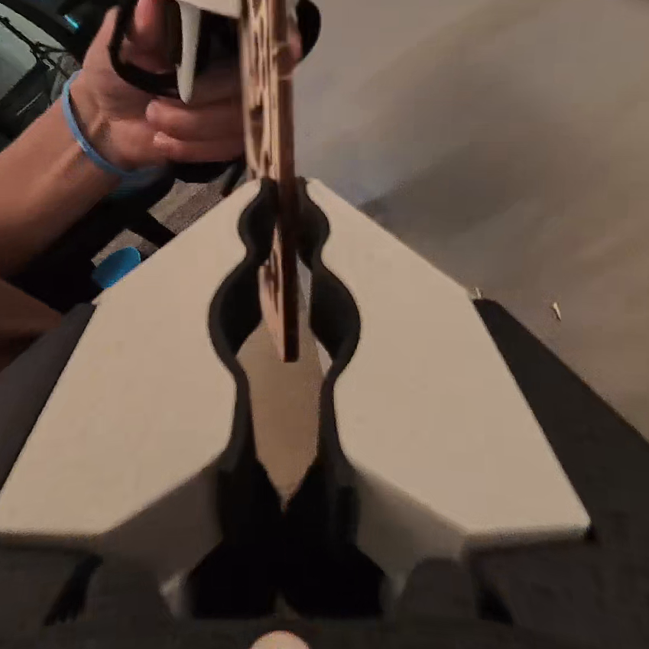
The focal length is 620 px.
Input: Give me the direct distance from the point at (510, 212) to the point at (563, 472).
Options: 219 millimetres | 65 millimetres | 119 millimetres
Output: 219 millimetres
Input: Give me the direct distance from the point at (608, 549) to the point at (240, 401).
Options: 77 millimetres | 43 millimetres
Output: 43 millimetres
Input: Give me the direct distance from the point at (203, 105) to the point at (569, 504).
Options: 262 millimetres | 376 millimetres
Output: 262 millimetres
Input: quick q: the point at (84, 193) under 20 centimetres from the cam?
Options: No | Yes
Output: No
